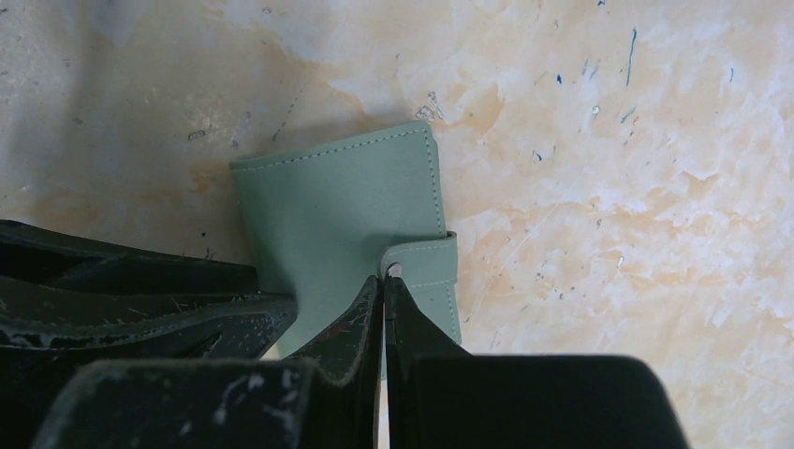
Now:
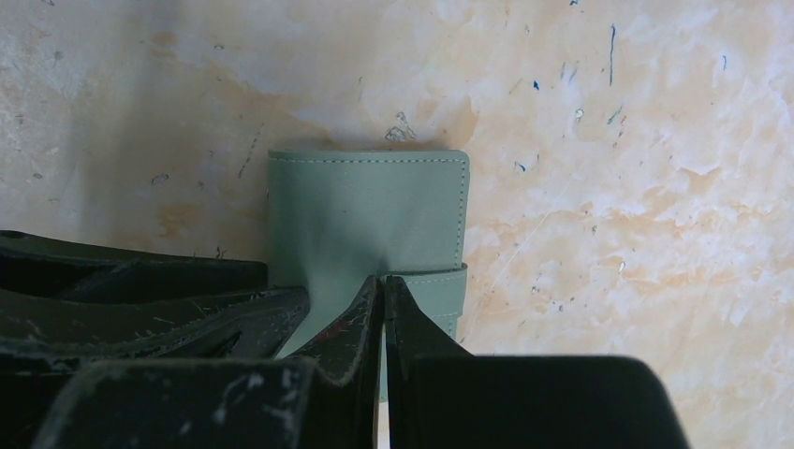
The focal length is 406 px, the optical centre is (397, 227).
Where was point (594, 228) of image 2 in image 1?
[598, 222]
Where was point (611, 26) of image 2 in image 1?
[633, 29]
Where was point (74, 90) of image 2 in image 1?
[122, 38]
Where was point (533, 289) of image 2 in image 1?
[537, 275]
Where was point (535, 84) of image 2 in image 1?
[558, 78]
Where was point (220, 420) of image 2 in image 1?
on the gripper
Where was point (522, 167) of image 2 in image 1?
[539, 157]
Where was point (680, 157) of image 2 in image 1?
[683, 161]
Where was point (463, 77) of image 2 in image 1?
[493, 64]
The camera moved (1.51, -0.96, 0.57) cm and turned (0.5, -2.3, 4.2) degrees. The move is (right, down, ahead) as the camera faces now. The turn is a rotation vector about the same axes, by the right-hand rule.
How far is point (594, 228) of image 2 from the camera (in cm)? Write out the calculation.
In image 1: (598, 222)
Lens distortion: small
With the camera's turn undone = (598, 222) rotated by (-0.5, 2.3, -4.2) degrees = (618, 210)
Parallax in x = 618 − 594 = 24 px
Pixels from centre = 618 − 397 = 221 px
Depth = (focal length × move right − pixels from centre × move ahead) ÷ parallax = (406 × 1.51 − 221 × 0.57) ÷ 24 = (613.06 − 125.97) ÷ 24 = 487.09 ÷ 24 = 20.3 cm
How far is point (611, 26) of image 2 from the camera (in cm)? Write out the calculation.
In image 1: (633, 29)
Lens distortion: small
With the camera's turn undone = (633, 29) rotated by (-0.5, 2.3, -4.2) degrees = (639, 11)
Parallax in x = 639 − 611 = 28 px
Pixels from centre = 639 − 397 = 242 px
Depth = (focal length × move right − pixels from centre × move ahead) ÷ parallax = (406 × 1.51 − 242 × 0.57) ÷ 28 = (613.06 − 137.94) ÷ 28 = 475.12 ÷ 28 = 17.0 cm
